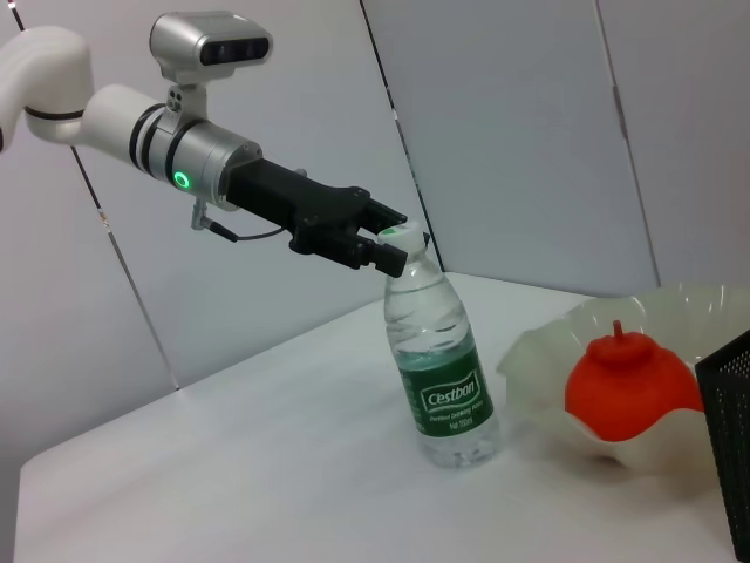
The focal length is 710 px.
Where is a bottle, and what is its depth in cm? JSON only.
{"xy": [444, 365], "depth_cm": 49.1}
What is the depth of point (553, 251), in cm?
78.6
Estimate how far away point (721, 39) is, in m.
0.518
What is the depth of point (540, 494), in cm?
46.3
